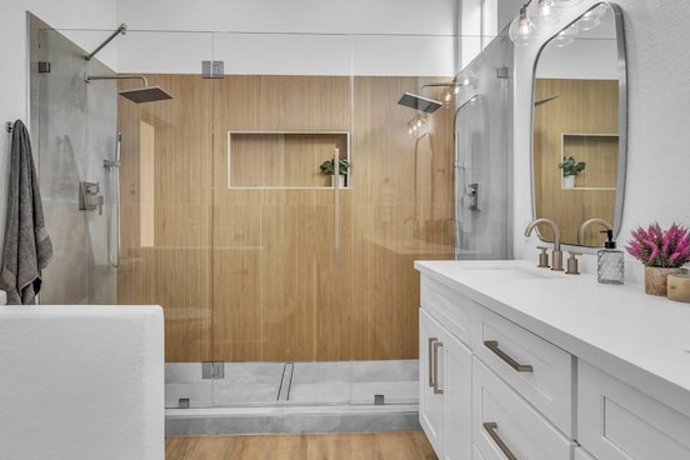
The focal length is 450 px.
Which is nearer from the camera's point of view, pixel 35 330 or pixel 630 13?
pixel 35 330

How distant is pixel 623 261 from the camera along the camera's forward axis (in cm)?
147

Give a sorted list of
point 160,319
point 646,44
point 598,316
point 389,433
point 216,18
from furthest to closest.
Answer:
point 216,18
point 389,433
point 646,44
point 160,319
point 598,316

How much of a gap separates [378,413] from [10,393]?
5.60 feet

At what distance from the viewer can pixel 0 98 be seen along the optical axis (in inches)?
74.1

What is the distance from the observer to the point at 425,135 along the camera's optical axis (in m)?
2.42

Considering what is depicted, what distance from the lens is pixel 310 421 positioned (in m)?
2.32

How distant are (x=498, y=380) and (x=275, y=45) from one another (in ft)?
7.07

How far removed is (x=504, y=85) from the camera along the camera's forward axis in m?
2.39

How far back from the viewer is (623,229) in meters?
1.57

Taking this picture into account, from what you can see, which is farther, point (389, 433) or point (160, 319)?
point (389, 433)

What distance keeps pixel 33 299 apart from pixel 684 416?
2.25 meters

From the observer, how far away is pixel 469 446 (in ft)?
4.74

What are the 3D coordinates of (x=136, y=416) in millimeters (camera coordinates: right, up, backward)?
(-519, -465, -1101)

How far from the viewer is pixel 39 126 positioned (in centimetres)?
214

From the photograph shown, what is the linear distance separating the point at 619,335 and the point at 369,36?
2.07m

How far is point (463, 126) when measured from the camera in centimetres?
242

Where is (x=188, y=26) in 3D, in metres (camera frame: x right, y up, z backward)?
(-1.08, 1.40, -3.08)

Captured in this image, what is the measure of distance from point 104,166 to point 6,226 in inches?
22.5

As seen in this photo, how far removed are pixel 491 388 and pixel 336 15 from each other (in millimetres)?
2736

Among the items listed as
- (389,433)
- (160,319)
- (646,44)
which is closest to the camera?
(160,319)

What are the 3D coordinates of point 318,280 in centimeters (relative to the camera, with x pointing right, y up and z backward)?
(-15, -28, -245)
